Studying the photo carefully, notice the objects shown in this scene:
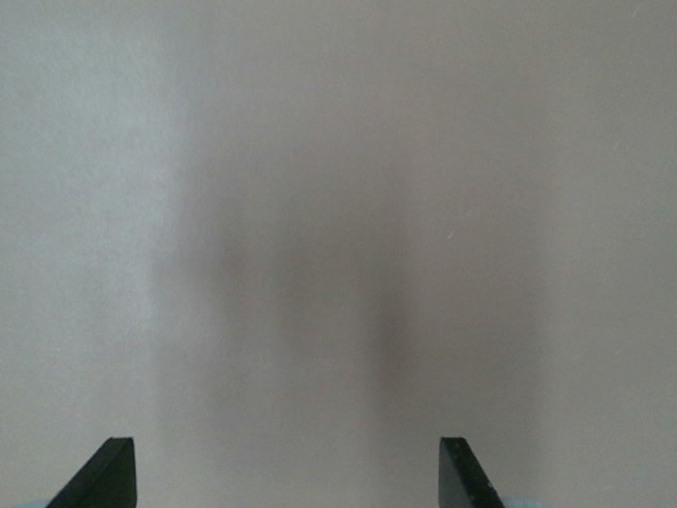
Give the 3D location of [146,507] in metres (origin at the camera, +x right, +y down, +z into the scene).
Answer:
(-0.113, 0.150, 0.300)

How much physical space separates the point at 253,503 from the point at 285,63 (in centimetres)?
26.7

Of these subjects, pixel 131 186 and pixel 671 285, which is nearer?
pixel 131 186

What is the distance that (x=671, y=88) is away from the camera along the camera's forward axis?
0.363m

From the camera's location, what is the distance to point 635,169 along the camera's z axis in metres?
0.362

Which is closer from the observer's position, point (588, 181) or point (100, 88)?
point (100, 88)

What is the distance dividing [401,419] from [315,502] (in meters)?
0.075

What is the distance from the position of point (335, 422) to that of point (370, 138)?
0.582 ft

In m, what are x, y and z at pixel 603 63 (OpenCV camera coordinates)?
(0.177, -0.128, 0.349)

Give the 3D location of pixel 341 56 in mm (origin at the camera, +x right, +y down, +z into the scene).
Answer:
(1, -118, 307)

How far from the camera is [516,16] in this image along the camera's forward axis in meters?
0.332

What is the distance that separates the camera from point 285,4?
0.975ft

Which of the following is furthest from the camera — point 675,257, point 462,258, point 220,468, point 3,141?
point 675,257

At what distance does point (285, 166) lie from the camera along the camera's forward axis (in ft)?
0.998

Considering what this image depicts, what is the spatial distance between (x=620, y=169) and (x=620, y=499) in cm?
23.8

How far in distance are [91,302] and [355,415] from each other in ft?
0.567

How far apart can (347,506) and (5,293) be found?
0.790 feet

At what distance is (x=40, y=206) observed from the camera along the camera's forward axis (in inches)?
10.79

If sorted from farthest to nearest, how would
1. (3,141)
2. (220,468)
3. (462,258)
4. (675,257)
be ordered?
(675,257) → (462,258) → (220,468) → (3,141)

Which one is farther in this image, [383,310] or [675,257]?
[675,257]

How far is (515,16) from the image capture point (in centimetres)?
33.2

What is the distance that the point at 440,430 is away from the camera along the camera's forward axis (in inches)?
13.45

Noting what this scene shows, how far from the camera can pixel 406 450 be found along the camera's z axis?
13.26 inches
